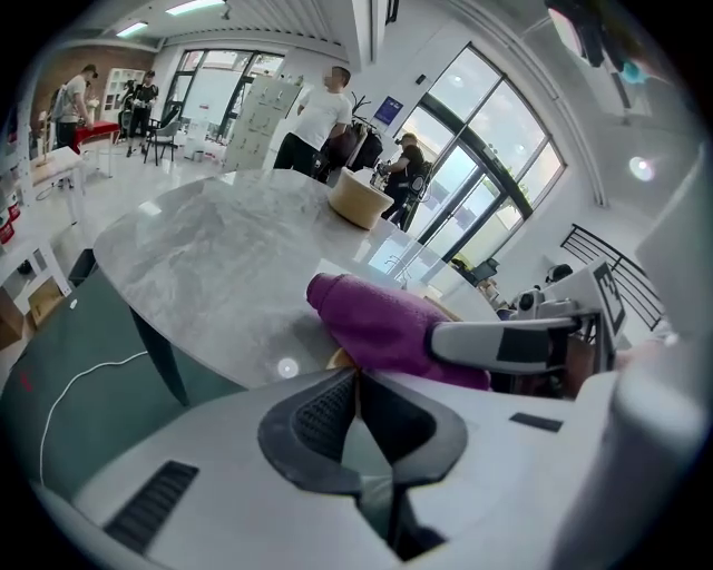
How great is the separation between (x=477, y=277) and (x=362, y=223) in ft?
11.347

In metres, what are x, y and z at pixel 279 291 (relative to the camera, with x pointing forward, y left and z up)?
(0.146, 0.069, -0.007)

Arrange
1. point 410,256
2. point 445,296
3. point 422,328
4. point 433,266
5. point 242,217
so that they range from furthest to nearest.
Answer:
point 433,266
point 410,256
point 445,296
point 242,217
point 422,328

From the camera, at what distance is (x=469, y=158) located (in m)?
2.457

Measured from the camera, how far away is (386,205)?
1.202ft

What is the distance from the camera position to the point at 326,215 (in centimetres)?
33.9

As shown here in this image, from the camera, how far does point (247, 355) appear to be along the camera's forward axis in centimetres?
9.6

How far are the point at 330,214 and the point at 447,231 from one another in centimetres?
377.7

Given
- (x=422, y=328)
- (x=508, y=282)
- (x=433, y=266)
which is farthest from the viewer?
(x=508, y=282)

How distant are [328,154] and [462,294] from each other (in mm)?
2307

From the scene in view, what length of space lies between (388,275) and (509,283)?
15.828 ft

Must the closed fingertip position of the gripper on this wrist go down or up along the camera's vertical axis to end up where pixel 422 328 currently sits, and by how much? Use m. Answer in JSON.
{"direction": "up", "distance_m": 0.025}

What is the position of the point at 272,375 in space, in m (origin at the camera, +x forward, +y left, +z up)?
(0.097, 0.054, -0.061)

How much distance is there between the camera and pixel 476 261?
3569 millimetres

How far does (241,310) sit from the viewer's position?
0.374 ft

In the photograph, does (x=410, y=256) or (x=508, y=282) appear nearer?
(x=410, y=256)

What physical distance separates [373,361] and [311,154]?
1.893 metres

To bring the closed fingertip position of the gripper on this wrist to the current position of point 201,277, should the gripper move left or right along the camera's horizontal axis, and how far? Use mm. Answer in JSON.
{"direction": "left", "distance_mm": 133}

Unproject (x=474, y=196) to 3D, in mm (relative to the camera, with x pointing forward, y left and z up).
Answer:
(2850, -2487, 1831)

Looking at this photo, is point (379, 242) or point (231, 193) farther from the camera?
point (379, 242)

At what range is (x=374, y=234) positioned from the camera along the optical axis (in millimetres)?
423

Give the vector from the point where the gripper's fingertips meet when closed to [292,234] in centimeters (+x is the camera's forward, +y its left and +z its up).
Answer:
(11.1, 9.4, 12.3)

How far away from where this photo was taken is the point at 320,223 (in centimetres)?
29.3

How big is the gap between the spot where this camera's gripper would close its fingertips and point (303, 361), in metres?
0.046

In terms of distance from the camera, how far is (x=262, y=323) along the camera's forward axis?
11.7 cm

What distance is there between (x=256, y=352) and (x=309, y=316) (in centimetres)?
5.4

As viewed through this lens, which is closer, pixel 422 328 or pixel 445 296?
pixel 422 328
